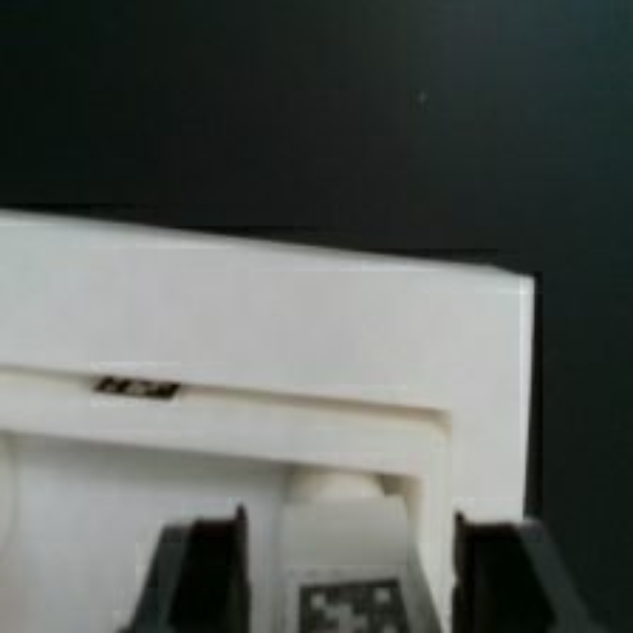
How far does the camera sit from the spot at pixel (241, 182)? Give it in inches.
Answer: 5.3 in
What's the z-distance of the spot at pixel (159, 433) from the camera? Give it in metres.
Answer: 0.107 m
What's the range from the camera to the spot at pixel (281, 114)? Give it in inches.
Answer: 5.2 in
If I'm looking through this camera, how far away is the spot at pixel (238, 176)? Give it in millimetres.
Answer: 133 mm
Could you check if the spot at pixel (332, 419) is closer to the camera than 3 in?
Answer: no
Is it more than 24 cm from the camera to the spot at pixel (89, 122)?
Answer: no
